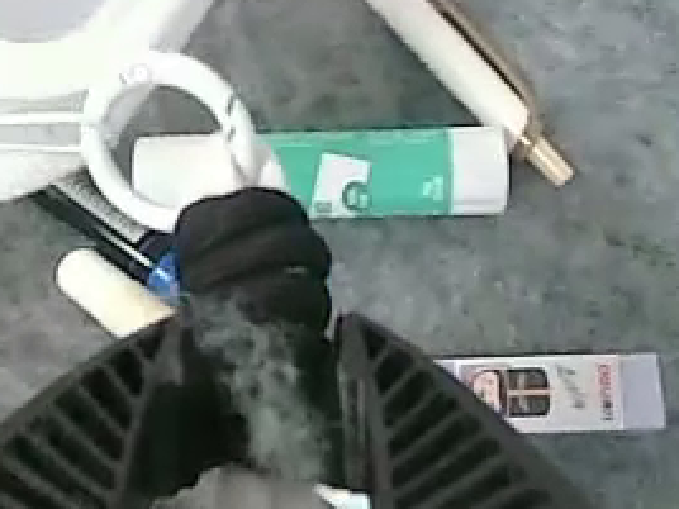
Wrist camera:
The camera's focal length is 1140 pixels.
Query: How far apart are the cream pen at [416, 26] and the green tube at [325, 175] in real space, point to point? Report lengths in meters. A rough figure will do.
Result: 0.05
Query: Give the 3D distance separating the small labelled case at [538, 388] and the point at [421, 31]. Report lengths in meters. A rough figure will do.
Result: 0.09
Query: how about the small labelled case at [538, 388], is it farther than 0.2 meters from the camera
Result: yes
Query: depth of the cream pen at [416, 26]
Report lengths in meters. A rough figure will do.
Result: 0.27
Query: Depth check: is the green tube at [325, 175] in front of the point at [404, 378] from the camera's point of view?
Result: no
